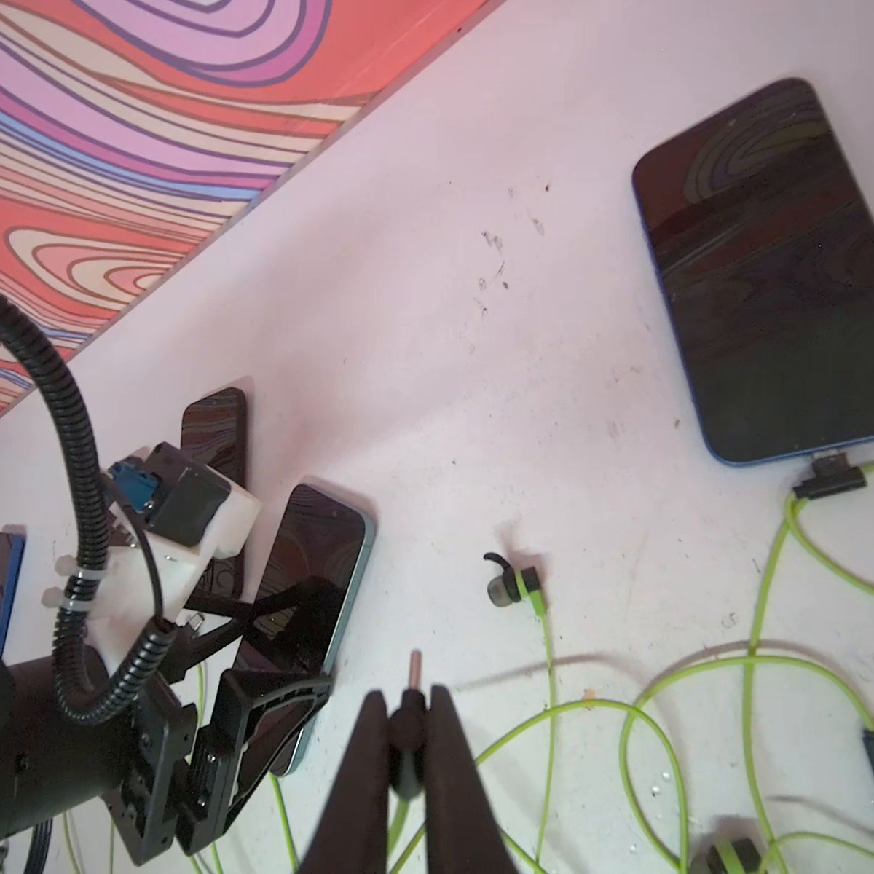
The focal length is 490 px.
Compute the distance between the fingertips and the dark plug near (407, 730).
1.6 cm
